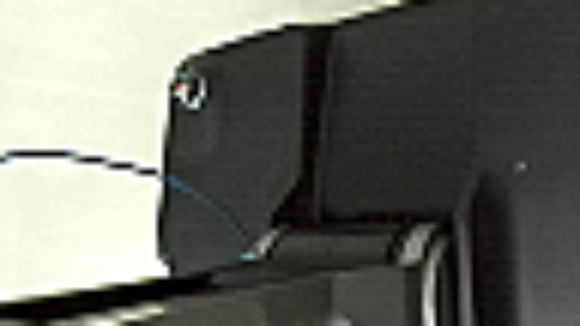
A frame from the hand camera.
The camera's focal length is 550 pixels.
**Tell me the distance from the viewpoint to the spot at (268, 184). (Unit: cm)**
62.4 cm

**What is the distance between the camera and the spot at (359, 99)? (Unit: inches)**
24.2 in

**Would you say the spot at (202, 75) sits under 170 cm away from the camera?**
yes

